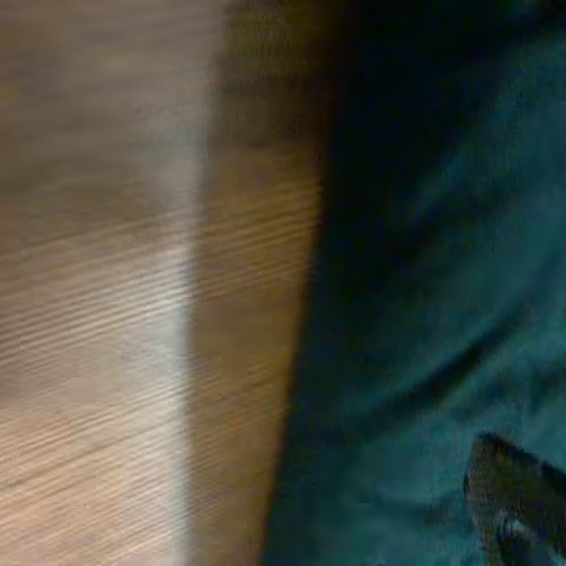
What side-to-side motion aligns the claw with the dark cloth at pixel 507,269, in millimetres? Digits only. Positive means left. -98
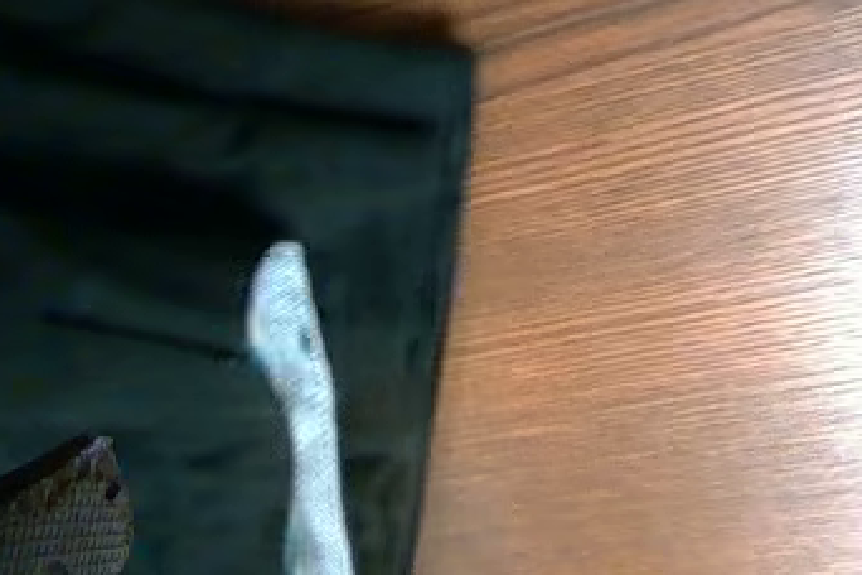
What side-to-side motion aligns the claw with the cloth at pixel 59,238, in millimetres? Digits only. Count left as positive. 131
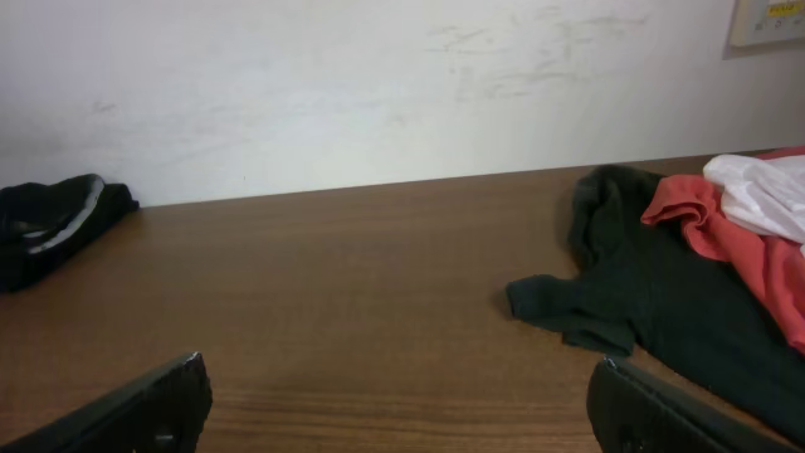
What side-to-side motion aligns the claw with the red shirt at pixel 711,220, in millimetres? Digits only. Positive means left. -290
